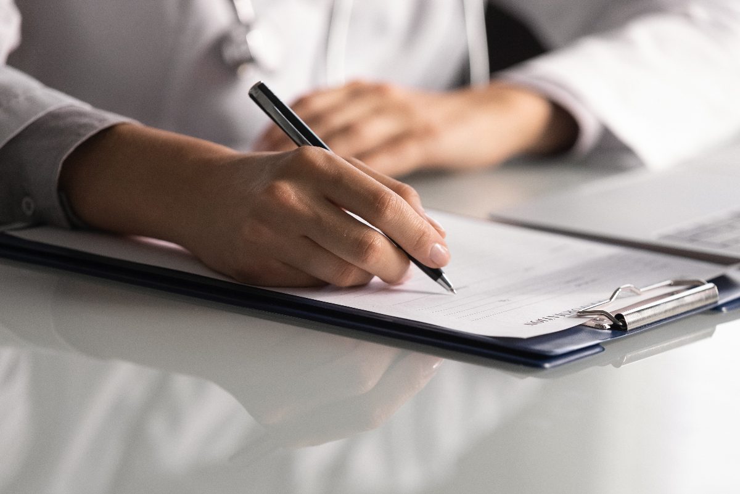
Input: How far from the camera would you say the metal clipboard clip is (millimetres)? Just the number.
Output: 611
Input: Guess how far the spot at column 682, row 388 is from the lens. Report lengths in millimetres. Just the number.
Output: 559
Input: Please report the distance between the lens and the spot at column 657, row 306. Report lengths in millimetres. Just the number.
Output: 613
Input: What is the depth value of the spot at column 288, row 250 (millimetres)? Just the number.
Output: 624
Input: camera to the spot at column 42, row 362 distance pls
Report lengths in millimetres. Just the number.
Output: 562
